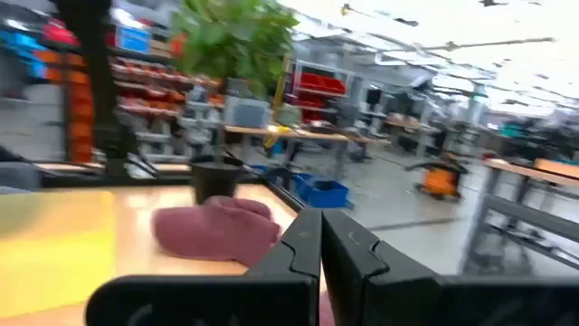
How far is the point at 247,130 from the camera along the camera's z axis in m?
2.325

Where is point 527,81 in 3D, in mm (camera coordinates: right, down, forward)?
(3663, -1278, 4431)

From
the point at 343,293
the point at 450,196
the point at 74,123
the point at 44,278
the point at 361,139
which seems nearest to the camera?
the point at 343,293

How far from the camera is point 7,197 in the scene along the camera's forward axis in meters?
0.426

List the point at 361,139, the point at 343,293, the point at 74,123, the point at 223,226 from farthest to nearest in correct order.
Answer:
1. the point at 361,139
2. the point at 74,123
3. the point at 223,226
4. the point at 343,293

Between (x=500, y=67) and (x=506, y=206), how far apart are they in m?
3.580

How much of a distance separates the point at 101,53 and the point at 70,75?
2147 millimetres

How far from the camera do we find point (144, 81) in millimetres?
2141

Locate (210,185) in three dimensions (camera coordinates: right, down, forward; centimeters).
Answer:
(-16.0, 4.1, 57.9)

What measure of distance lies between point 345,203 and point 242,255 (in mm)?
2654

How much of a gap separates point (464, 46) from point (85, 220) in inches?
216.02

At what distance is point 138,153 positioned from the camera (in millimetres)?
729

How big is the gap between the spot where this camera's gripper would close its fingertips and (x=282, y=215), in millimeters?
538

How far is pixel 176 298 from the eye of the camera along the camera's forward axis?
33mm

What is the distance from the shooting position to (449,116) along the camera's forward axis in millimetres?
4841

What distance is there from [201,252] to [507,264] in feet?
8.154

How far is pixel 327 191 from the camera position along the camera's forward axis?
113.78 inches

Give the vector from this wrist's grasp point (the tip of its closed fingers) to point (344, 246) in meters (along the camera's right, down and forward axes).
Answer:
(0.002, 0.001, -0.039)

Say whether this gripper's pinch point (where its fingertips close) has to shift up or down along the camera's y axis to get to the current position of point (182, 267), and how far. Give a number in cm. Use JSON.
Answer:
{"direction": "down", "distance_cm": 12.8}

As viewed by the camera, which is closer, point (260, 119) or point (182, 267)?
point (182, 267)

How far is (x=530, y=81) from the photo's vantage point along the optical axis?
442.5 cm

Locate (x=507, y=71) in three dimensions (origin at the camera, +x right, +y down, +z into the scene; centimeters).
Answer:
(338.8, -146.5, 449.4)

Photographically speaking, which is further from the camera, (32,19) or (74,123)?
(32,19)

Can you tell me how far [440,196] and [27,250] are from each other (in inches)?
165.56

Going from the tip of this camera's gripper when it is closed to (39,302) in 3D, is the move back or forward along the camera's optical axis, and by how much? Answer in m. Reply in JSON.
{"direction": "forward", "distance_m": 0.206}

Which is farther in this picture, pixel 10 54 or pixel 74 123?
pixel 10 54

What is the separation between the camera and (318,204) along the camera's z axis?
290.8cm
